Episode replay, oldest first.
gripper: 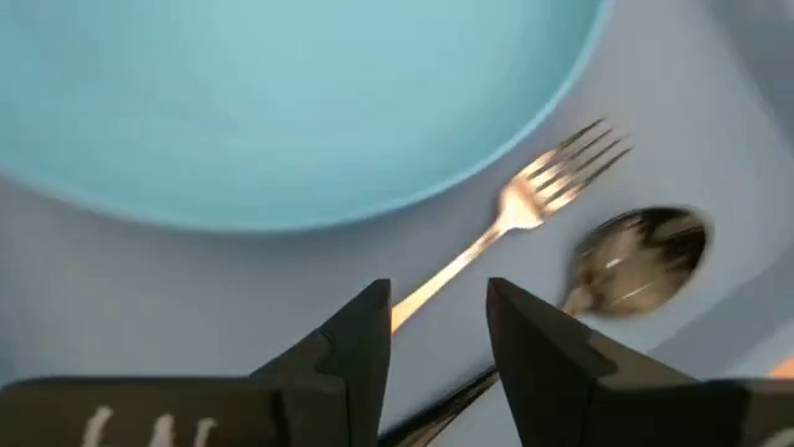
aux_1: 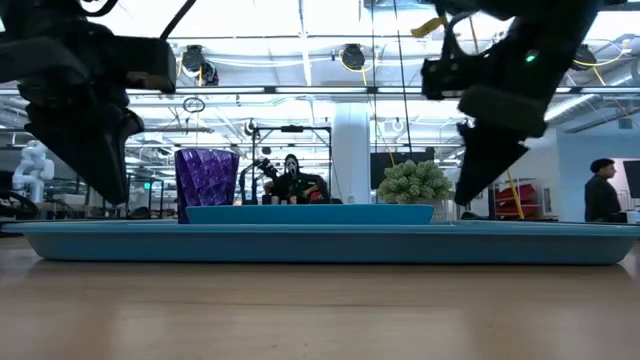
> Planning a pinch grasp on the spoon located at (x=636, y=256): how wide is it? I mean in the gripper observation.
~0.051 metres
